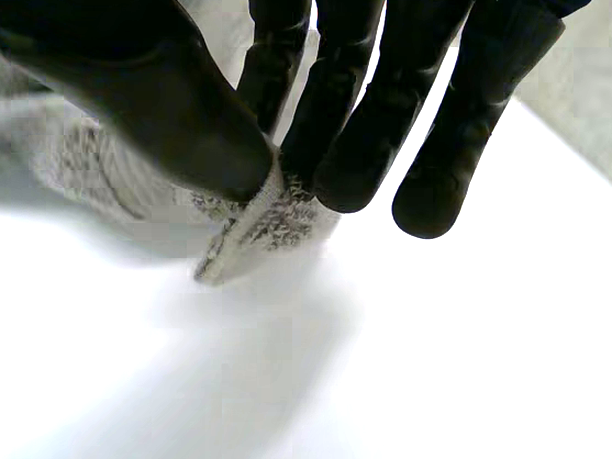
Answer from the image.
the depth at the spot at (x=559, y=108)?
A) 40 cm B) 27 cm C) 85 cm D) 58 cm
D) 58 cm
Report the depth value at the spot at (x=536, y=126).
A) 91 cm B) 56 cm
B) 56 cm
